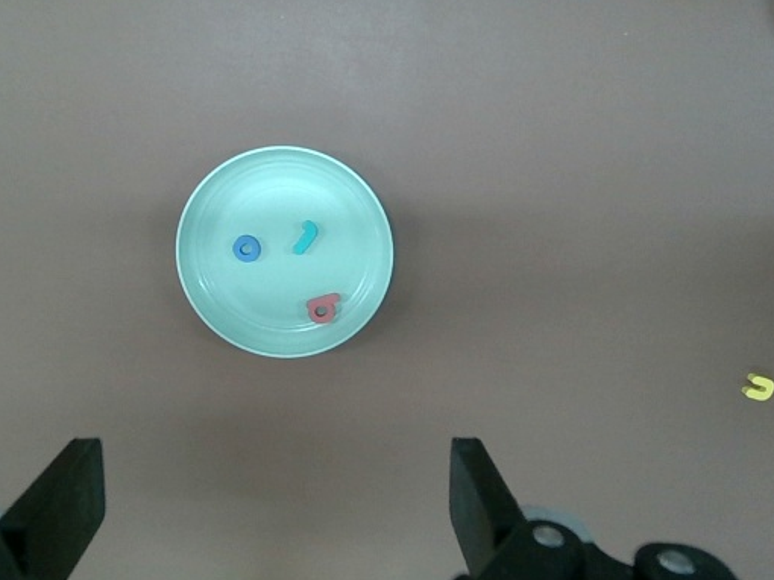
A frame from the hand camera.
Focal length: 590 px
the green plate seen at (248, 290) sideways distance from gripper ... 5.5 centimeters left
